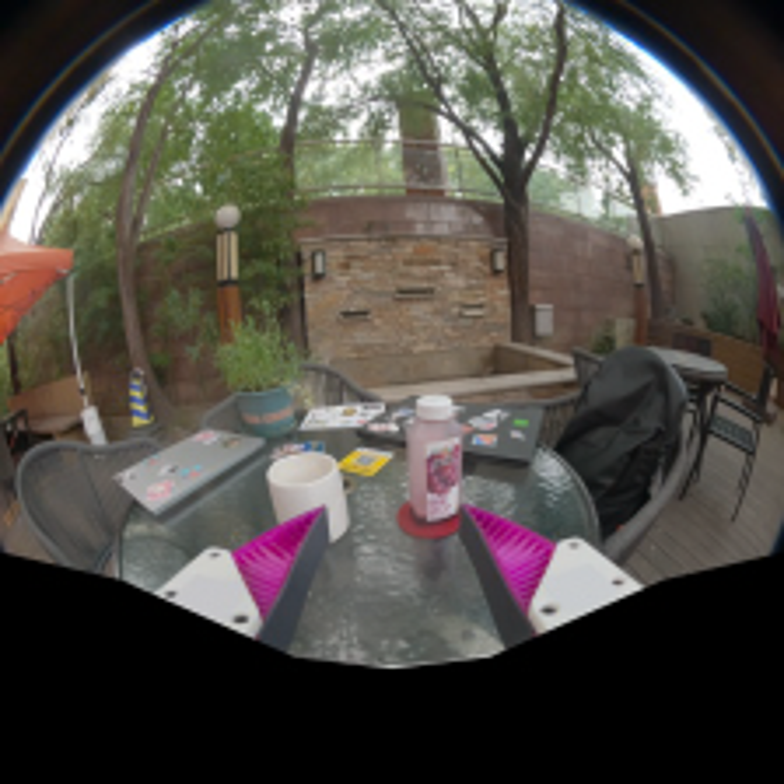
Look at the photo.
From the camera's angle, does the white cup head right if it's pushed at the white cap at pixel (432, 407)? yes
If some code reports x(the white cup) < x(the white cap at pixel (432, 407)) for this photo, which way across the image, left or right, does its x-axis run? right
